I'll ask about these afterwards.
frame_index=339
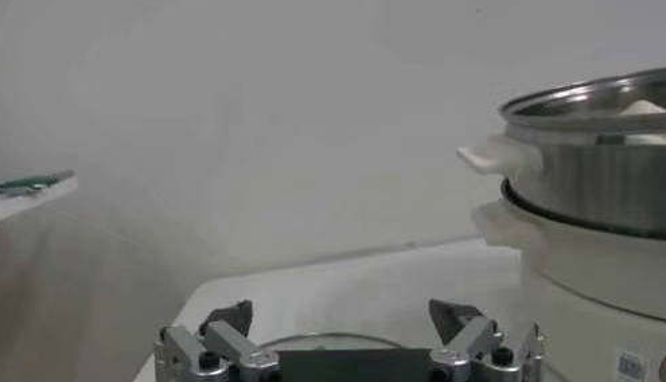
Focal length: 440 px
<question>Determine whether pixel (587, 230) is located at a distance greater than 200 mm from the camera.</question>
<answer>Yes.</answer>
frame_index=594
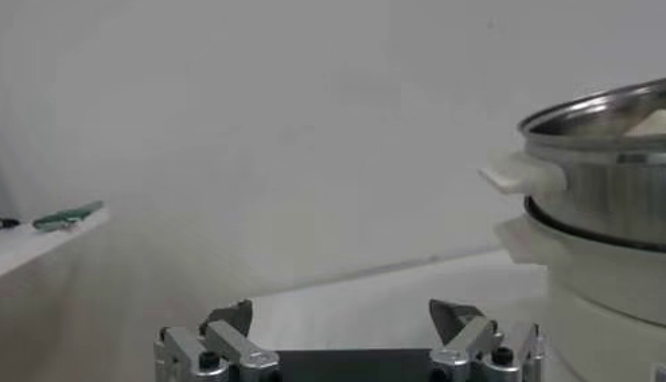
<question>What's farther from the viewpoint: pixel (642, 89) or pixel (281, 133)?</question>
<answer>Pixel (281, 133).</answer>
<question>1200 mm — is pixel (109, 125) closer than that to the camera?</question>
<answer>Yes.</answer>
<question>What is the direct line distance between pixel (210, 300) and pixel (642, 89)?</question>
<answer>652 mm.</answer>
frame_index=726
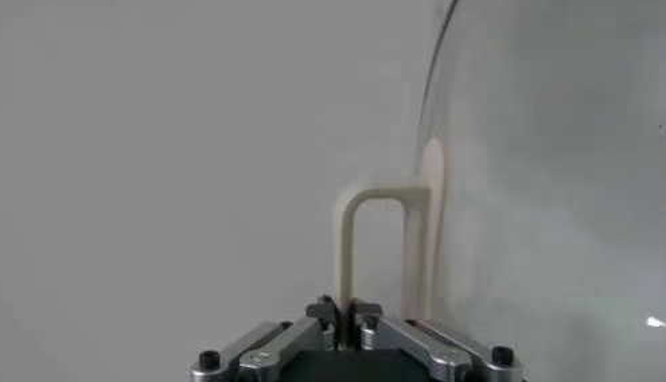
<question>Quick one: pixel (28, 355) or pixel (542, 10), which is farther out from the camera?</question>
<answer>Pixel (28, 355).</answer>
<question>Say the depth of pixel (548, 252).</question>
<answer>300 mm.</answer>
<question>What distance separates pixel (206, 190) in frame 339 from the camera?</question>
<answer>677 mm.</answer>
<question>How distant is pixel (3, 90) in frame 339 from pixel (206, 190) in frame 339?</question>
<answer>335 mm.</answer>
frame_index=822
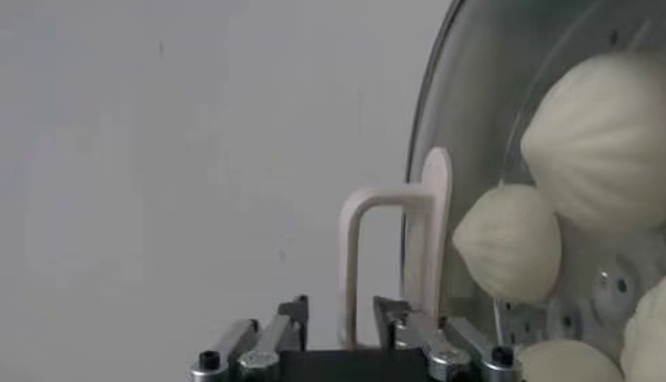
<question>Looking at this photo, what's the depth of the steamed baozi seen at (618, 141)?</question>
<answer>172 mm.</answer>
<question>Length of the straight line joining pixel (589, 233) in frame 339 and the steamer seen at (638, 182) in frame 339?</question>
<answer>44 mm.</answer>
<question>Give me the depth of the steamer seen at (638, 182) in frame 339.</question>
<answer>253 mm.</answer>
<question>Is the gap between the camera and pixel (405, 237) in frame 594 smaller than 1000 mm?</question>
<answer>Yes.</answer>
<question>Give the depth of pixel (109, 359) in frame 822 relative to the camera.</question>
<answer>508 mm.</answer>
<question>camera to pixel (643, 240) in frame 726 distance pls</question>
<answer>216 mm.</answer>
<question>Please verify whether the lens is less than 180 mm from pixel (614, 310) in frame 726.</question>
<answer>No.</answer>
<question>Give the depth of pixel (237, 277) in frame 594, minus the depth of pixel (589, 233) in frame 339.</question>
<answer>436 mm.</answer>
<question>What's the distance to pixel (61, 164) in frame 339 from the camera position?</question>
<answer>670 mm.</answer>
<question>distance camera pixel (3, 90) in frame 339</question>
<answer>645 mm.</answer>
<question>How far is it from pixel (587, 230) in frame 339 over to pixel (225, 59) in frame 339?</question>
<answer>514 mm.</answer>
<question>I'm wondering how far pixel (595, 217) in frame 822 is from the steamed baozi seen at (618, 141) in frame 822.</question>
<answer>35 mm.</answer>
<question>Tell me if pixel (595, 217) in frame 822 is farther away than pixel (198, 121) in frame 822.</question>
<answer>No.</answer>
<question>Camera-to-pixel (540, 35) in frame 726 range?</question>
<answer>305 mm.</answer>
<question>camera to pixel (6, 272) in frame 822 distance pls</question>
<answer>483 mm.</answer>
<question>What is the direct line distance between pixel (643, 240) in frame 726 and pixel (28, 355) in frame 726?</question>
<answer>713 mm.</answer>
